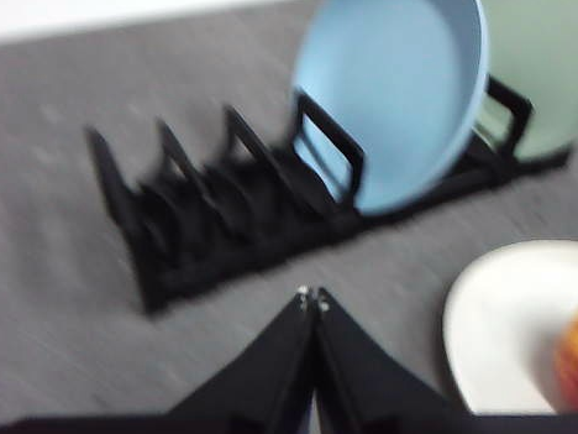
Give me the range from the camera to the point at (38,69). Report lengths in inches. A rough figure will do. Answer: Approximately 26in
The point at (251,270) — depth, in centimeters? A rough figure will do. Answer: Approximately 42cm
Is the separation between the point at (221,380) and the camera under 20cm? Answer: Yes
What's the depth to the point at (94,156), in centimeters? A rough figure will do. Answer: Approximately 41cm
